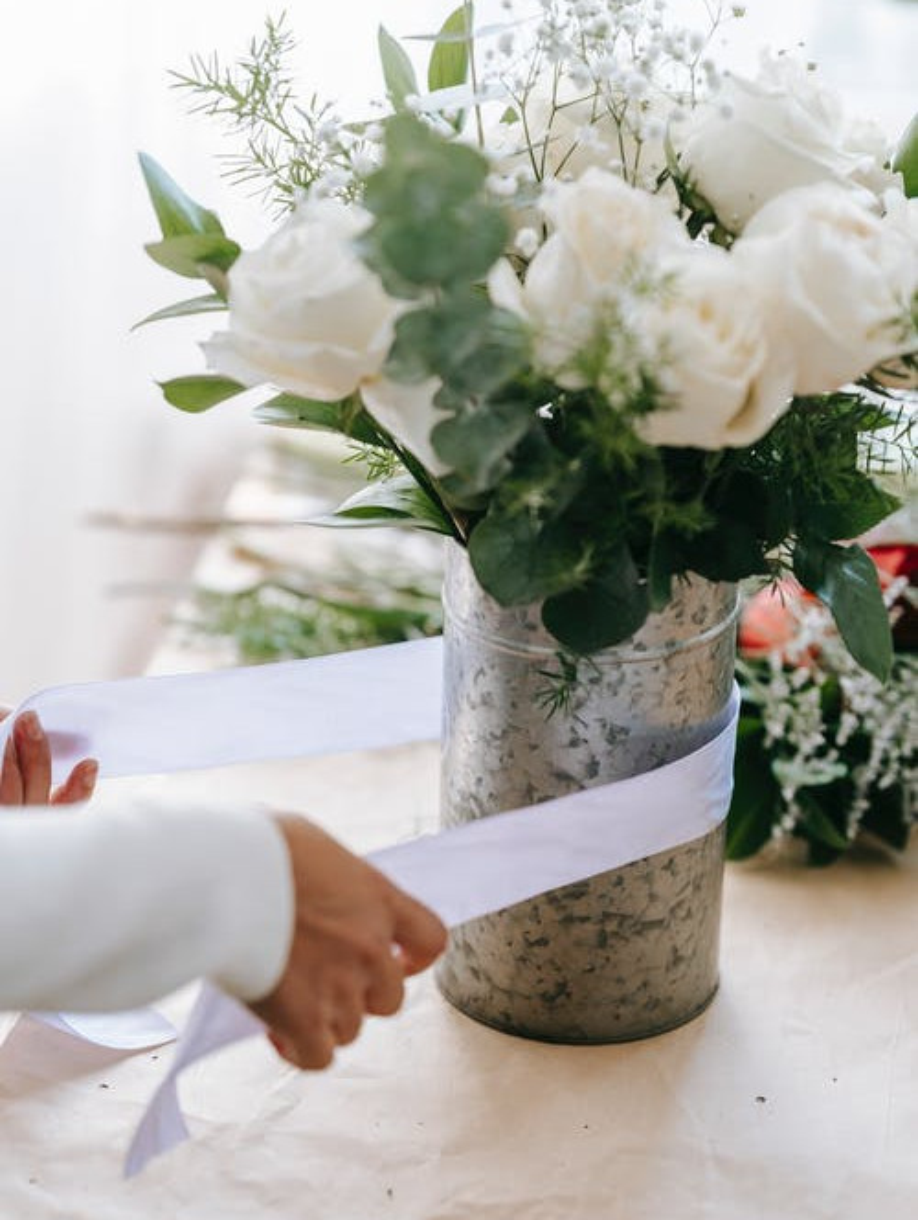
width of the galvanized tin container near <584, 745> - 11.4 centimetres.
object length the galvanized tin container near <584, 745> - 17.9 centimetres.
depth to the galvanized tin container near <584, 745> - 101.0 centimetres.
